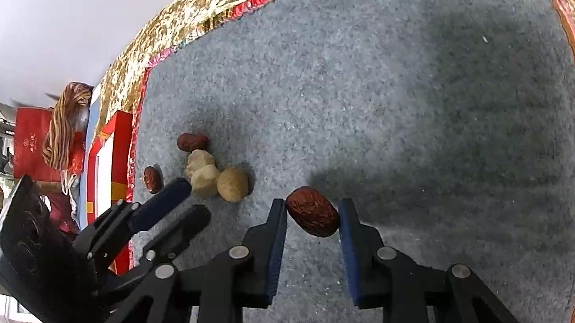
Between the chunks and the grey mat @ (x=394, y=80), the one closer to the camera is the grey mat.
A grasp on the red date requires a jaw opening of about 1.8 cm.
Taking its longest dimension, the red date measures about 2.7 cm.
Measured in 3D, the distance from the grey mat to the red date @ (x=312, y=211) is 7.6 cm.
